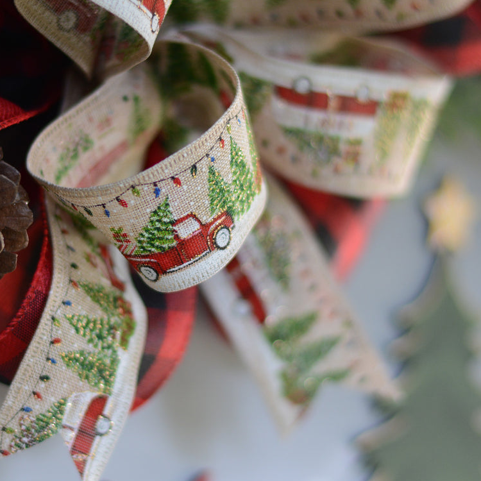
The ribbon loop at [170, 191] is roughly 8.1 centimeters across.
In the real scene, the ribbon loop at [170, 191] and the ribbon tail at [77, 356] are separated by 7.8 centimeters, point to point.
